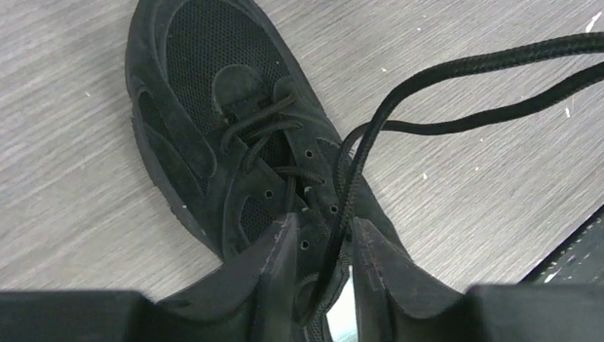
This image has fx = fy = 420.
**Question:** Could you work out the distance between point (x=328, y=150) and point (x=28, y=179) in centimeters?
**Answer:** 17.2 centimetres.

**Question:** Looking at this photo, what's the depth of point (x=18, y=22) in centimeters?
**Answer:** 24.4 centimetres.

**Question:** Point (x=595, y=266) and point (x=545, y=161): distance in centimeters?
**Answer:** 11.6 centimetres.

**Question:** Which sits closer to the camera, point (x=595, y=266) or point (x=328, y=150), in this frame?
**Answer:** Point (x=328, y=150).

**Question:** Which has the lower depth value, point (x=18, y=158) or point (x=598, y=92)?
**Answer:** Point (x=18, y=158).

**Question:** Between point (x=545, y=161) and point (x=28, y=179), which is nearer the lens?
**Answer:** Point (x=28, y=179).

